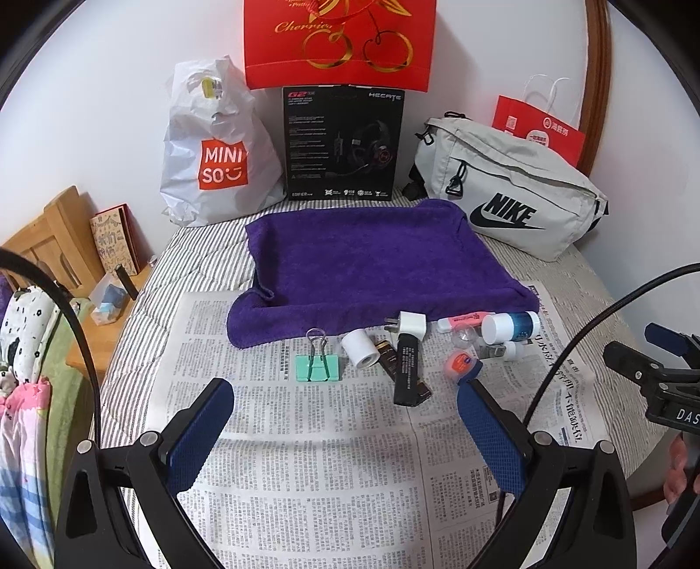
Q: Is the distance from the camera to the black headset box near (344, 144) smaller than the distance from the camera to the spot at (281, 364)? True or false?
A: false
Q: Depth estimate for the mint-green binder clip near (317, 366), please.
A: Measured from the camera, the mint-green binder clip near (317, 366) is 25.6 cm away.
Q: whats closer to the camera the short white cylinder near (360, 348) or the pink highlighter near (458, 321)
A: Of the short white cylinder near (360, 348) and the pink highlighter near (458, 321), the lower depth value goes to the short white cylinder.
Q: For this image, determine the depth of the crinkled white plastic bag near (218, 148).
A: The distance between the lens and the crinkled white plastic bag near (218, 148) is 33.7 cm.
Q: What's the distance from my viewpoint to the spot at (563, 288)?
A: The spot at (563, 288) has a depth from the camera of 36.6 cm.
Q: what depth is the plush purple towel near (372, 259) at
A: Seen from the camera, the plush purple towel near (372, 259) lies at a depth of 38.0 cm.
